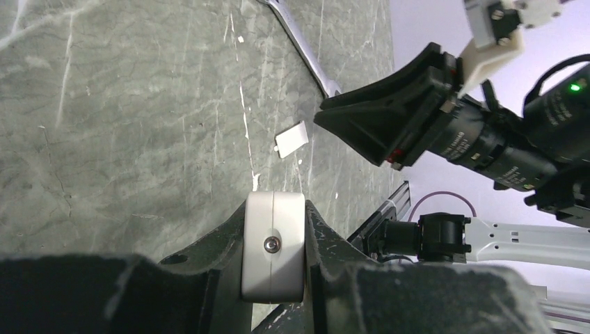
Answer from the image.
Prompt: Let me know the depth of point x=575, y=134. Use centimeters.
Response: 20.7

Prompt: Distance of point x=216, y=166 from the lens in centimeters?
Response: 23.4

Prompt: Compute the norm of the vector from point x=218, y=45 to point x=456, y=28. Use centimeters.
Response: 66.9

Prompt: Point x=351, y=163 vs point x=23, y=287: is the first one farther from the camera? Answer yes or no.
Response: yes

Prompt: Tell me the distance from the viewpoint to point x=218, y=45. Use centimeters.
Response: 24.1

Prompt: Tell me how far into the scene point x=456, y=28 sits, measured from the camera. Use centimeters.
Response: 69.1

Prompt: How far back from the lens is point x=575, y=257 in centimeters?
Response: 40.8

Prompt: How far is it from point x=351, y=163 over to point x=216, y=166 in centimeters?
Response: 28.5

